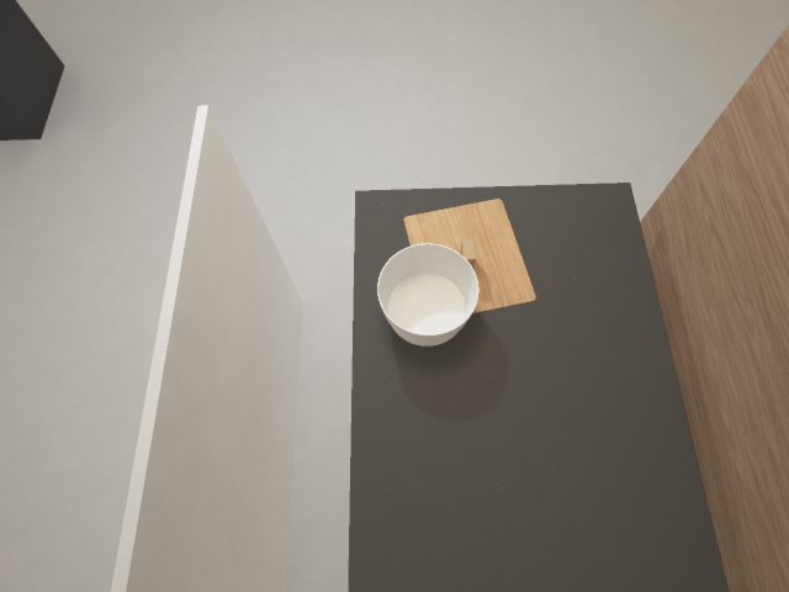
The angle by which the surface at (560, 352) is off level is 0 deg.
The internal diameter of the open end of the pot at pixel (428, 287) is 19.5 cm.
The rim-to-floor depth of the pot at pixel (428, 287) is 10.4 cm.
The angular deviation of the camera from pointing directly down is 24 deg.
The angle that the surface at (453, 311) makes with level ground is 0 deg.
